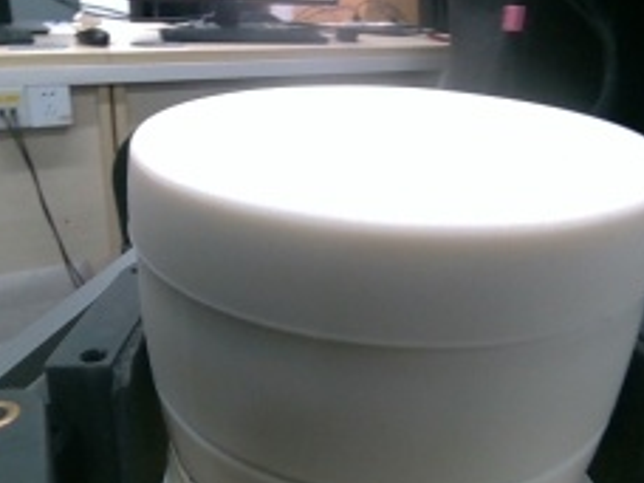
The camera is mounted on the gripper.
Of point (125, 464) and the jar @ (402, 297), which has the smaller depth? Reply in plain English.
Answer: Out of point (125, 464) and the jar @ (402, 297), closest to the camera is the jar @ (402, 297).
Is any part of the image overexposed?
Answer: Yes, the flat top of the large white object is overexposed and shows almost no detail.
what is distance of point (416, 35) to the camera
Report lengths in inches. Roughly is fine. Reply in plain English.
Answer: The estimated depth of point (416, 35) from the camera is 74 inches.
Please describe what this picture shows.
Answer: The picture shows a close view of a large, round white object resembling a lidded container, with dark mechanical parts beside it and a desk holding computer equipment in the background.
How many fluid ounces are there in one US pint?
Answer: There are 16 US fluid ounces in one US pint.
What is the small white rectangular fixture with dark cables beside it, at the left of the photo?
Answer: An electrical outlet
